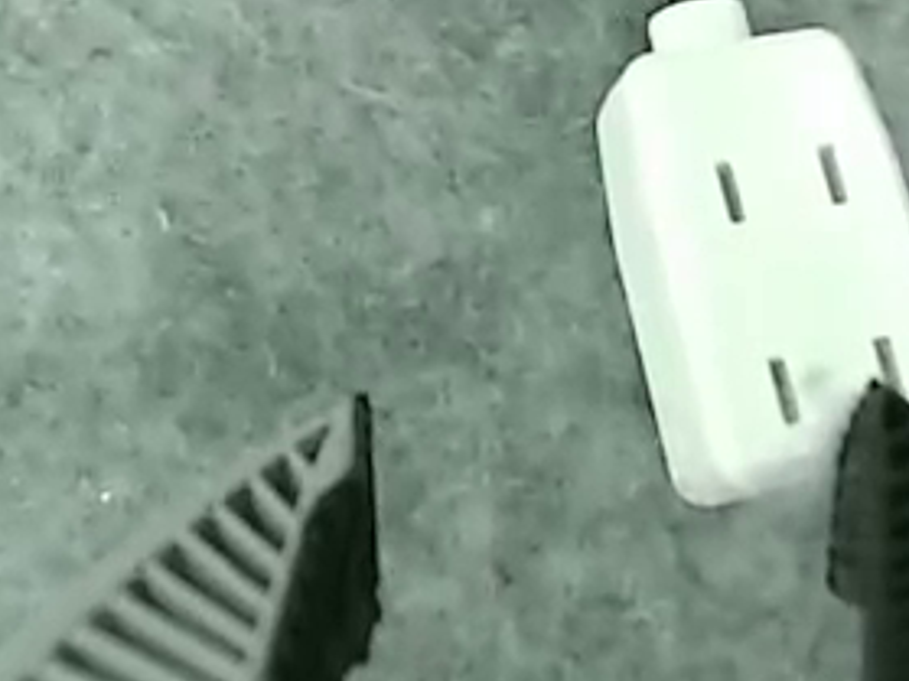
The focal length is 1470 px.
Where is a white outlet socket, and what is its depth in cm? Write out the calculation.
Pixel: (777, 249)
Edge pixels: (695, 2), (825, 456)
Size in the image = √((825 - 695)² + (456 - 2)²) = 472 px
Physical size ≈ 5.4 cm
Distance = focal length · physical size / size in the image = 1470 · 5.4 / 472 = 16.8 cm
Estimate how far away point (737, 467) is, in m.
0.152
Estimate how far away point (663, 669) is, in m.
0.168
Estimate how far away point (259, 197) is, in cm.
17.0
